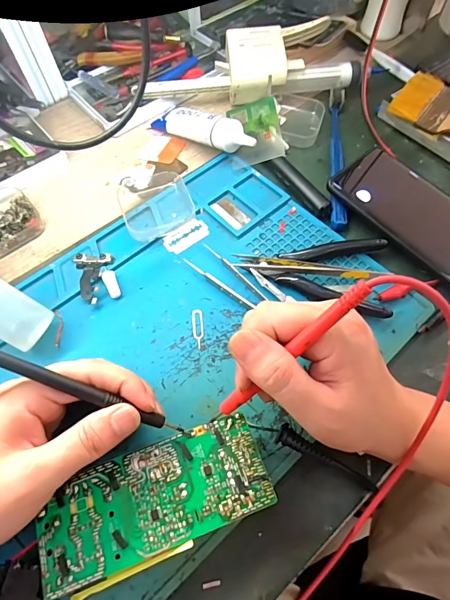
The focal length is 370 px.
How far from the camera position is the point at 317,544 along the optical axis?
22.5 centimetres

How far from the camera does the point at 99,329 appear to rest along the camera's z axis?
0.295 m

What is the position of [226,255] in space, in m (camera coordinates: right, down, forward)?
(0.001, -0.038, 0.319)

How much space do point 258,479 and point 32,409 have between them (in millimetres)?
133

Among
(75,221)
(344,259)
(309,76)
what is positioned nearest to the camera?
(344,259)

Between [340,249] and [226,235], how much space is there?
0.333 feet

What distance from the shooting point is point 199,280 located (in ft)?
1.030

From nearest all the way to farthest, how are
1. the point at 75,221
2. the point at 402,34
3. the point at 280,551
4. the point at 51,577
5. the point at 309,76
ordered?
the point at 51,577
the point at 280,551
the point at 75,221
the point at 309,76
the point at 402,34

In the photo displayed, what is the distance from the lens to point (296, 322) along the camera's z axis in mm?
190

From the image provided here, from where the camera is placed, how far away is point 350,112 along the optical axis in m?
0.411

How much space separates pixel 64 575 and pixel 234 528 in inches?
3.83

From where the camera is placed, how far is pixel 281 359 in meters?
0.184

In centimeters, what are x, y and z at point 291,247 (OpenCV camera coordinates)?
(5.9, -4.7, 33.0)

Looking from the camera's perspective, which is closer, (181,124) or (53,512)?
(53,512)

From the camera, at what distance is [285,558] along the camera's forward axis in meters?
0.222

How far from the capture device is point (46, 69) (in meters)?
0.404

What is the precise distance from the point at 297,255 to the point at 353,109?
0.209 m

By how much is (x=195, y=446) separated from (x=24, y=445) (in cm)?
9.5

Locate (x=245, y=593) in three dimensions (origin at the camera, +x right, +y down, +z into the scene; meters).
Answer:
(0.012, 0.169, 0.214)

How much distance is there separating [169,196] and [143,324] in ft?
0.439

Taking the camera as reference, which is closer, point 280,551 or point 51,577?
point 51,577

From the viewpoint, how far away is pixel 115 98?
42.5cm

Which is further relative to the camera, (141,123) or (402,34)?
(402,34)
